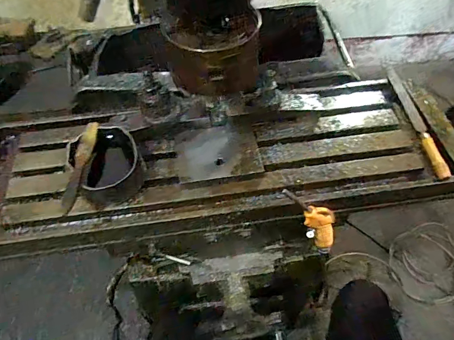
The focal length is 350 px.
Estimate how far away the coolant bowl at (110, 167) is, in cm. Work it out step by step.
Opposite edges: (99, 125), (98, 208)
Physical span ≈ 12.6 cm
Span in pixels = √((99 - 98)² + (208 - 125)²) = 83 px
Distance from the camera = focal length · physical span / span in pixels = 350 · 12.6 / 83 = 53.1 cm
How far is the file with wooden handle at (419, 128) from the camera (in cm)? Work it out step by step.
Opposite edges: (390, 67), (446, 179)
Physical span ≈ 21.9 cm
Span in pixels = √((446 - 390)² + (179 - 67)²) = 125 px
Distance from the camera = focal length · physical span / span in pixels = 350 · 21.9 / 125 = 61.3 cm
